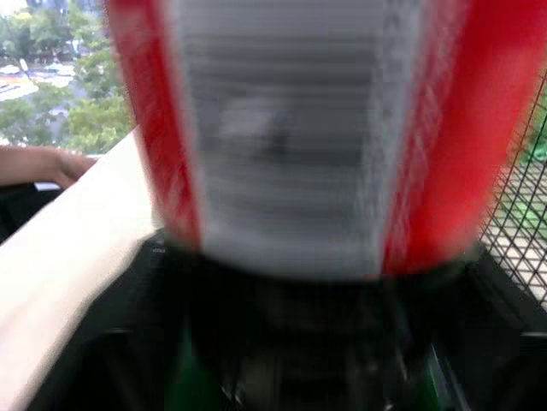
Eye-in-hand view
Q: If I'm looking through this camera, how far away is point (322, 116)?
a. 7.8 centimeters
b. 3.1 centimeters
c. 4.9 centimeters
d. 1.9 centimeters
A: c
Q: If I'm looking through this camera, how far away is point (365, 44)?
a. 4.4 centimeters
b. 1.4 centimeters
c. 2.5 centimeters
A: a
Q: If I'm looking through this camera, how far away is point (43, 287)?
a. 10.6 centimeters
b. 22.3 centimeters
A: b
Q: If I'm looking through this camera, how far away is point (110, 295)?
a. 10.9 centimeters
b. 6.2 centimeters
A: b
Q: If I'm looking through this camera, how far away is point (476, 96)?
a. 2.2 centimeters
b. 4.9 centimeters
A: b
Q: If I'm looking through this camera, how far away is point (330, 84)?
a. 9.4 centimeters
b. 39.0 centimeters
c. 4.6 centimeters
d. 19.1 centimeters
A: c
